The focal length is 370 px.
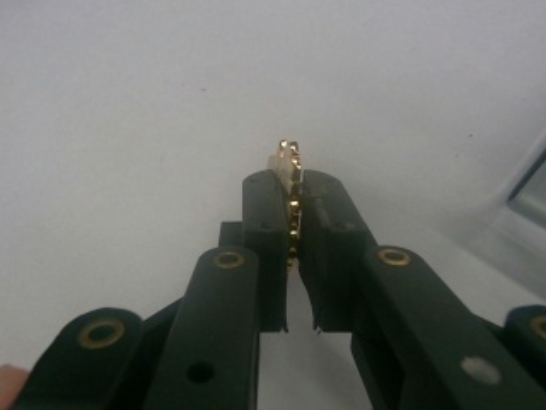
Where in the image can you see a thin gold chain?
(294, 183)

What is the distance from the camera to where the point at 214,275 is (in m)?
0.069

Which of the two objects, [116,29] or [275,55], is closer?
[275,55]

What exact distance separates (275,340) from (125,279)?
0.055 meters

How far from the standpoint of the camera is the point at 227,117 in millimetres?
148

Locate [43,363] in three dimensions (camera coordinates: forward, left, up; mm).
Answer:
(51, 32, -22)

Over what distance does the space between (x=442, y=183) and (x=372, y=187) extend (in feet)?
0.073

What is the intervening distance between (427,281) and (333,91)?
0.323ft

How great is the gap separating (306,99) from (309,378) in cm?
9.9

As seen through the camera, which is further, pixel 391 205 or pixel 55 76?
pixel 55 76

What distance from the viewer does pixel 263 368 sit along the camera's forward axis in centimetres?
10.5

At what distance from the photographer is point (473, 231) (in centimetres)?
11.4

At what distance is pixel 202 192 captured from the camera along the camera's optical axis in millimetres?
135

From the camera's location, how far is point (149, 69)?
0.553 ft

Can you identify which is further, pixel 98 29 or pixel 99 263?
pixel 98 29

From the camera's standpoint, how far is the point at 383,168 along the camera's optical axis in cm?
12.8

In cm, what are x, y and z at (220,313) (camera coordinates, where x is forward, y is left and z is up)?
(5.9, 0.8, -1.7)

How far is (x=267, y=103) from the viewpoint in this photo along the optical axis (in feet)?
0.487
